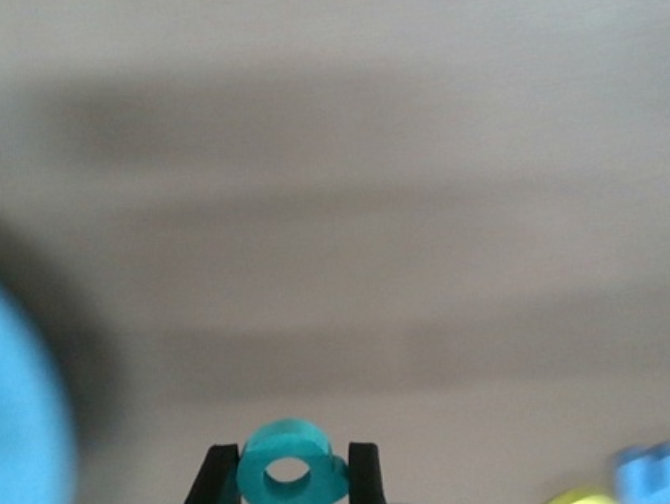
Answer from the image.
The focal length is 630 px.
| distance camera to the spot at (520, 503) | 26.0 cm |
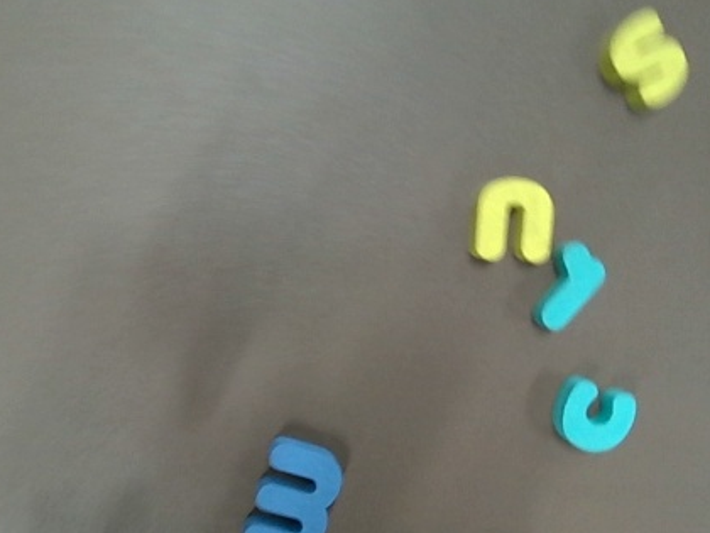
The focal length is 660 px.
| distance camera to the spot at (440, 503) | 21.0 cm |
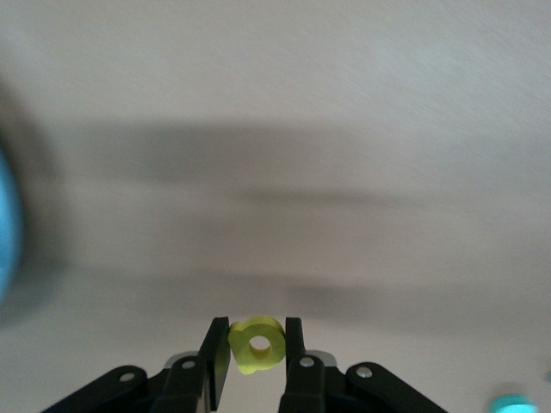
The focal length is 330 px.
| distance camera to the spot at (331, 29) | 15.6 cm |
